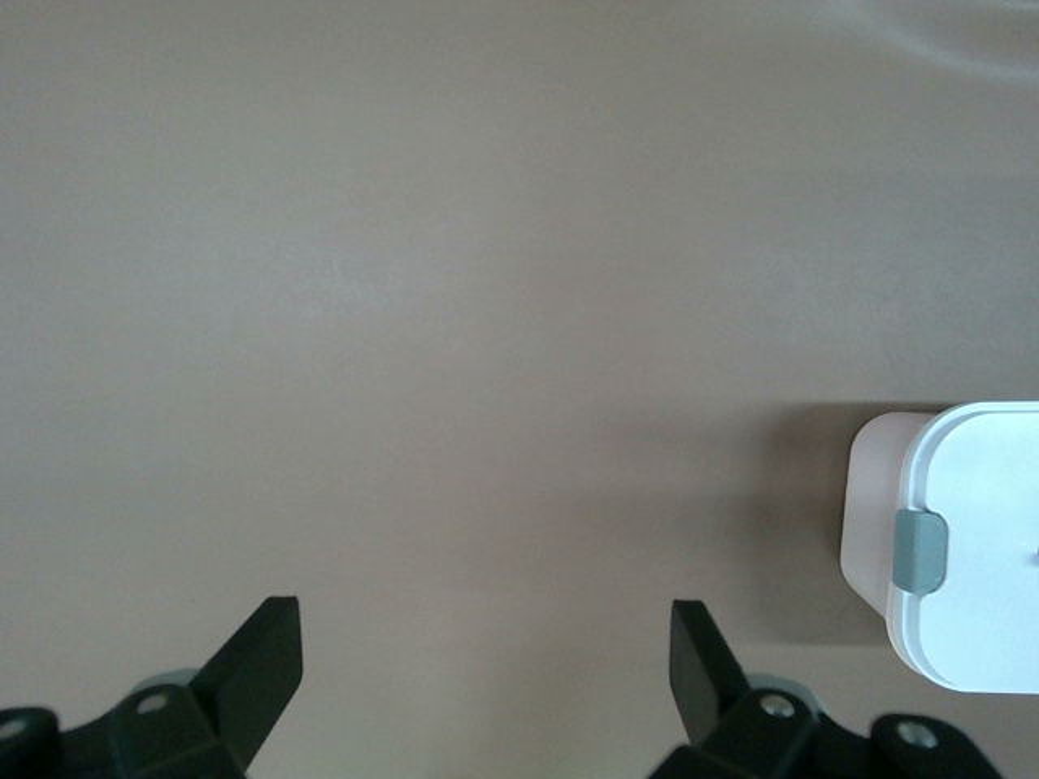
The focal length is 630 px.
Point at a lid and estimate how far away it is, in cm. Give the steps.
Position in the image: (965, 575)
Opposite edges: (963, 406), (963, 688)
Apparent size = 688 − 406 = 282 px
True size ≈ 23.2 cm
Depth = focal length × true size / apparent size = 630 × 23.2 / 282 = 51.8 cm
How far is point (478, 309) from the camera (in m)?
0.629
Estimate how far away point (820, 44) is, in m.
0.610
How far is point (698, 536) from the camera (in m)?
0.656
